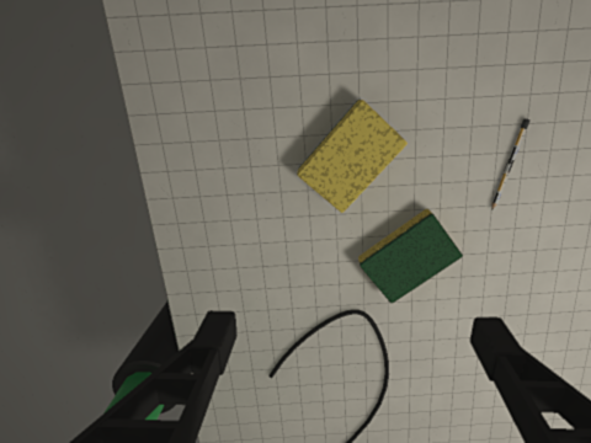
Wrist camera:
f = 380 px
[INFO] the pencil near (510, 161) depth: 40.2 cm
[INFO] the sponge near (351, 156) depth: 39.2 cm
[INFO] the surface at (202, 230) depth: 45.8 cm
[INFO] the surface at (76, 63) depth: 113.7 cm
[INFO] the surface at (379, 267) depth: 43.3 cm
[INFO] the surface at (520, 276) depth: 45.4 cm
